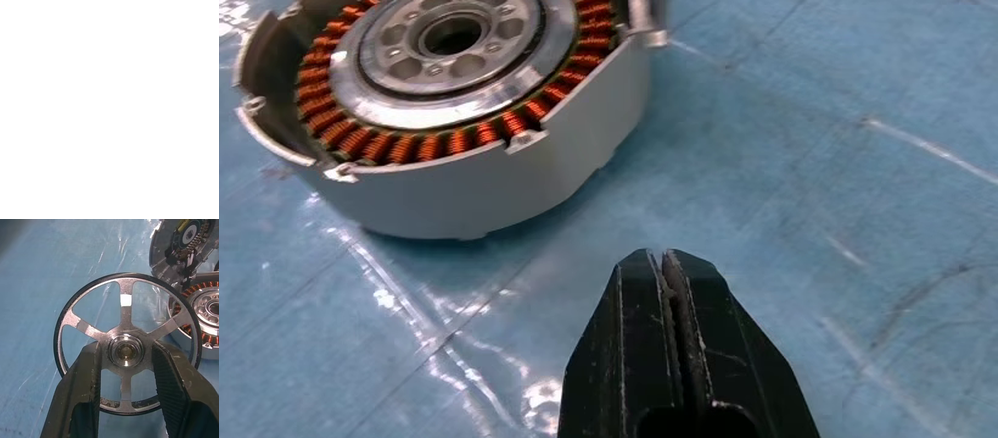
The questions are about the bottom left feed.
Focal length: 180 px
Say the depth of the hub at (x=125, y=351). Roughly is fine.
0.10 m
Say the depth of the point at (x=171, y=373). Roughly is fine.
0.07 m
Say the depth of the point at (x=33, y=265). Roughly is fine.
0.32 m
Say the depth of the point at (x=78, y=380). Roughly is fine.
0.06 m
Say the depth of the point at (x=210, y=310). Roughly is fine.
0.17 m
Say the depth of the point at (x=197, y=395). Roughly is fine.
0.06 m
